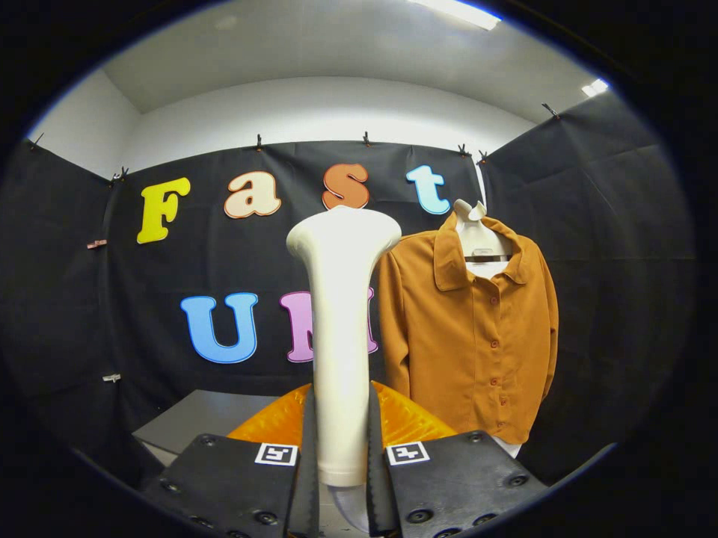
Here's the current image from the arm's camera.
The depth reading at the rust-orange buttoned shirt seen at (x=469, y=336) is 16.0 inches.
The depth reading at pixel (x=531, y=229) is 36.2 inches.
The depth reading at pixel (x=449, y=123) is 49.1 inches.
